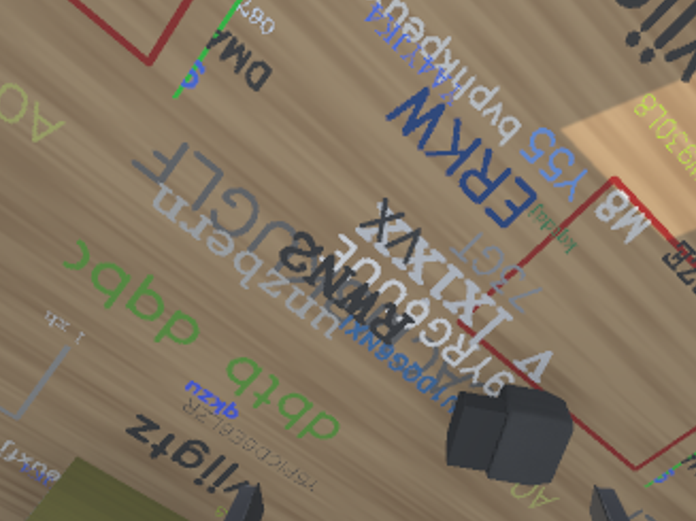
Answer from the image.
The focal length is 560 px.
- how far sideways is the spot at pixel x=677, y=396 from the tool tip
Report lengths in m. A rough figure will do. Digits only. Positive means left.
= -0.08
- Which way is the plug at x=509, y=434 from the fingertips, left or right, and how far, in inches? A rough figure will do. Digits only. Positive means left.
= -1
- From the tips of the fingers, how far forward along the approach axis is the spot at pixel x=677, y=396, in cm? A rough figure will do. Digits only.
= 4
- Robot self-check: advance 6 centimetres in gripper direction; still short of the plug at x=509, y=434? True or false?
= false
